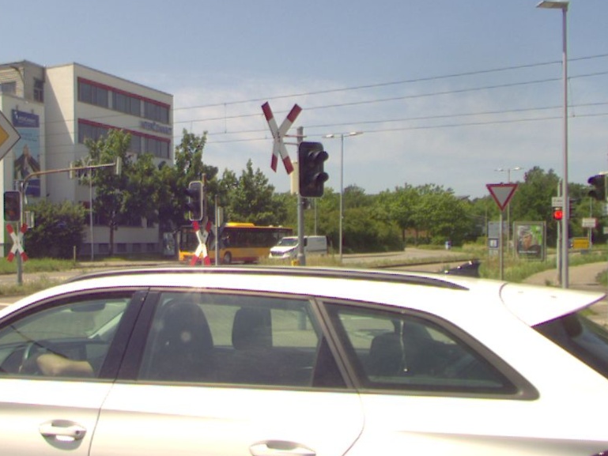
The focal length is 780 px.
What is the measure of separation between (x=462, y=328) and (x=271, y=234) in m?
62.5

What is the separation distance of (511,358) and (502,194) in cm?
2044

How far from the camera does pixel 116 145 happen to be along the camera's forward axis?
5674 centimetres

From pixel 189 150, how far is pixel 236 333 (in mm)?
65151

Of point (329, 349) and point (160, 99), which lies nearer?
point (329, 349)

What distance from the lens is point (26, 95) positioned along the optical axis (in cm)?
5735

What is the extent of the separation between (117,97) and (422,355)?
65.6 metres

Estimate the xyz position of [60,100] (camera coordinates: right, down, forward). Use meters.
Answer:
(-19.28, -9.82, 59.58)

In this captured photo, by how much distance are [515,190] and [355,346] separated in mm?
20546

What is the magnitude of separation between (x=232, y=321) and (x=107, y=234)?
6198 cm

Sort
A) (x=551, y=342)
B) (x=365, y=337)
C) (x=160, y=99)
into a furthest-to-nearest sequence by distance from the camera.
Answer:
(x=160, y=99) → (x=365, y=337) → (x=551, y=342)

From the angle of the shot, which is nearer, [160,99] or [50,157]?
[50,157]

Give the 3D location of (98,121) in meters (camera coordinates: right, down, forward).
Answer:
(-16.85, -8.53, 62.34)

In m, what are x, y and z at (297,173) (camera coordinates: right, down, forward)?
(-0.18, -0.99, 15.05)

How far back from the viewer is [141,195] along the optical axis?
59.3 m

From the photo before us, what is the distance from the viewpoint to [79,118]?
59708 mm

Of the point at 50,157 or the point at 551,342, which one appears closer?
the point at 551,342

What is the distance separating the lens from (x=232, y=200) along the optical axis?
7436 cm

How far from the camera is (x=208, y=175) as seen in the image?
68.0 meters

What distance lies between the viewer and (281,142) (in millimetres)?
14414

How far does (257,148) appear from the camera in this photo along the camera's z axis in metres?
14.4

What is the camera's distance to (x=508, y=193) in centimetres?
2263

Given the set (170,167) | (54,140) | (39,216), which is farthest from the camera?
(170,167)
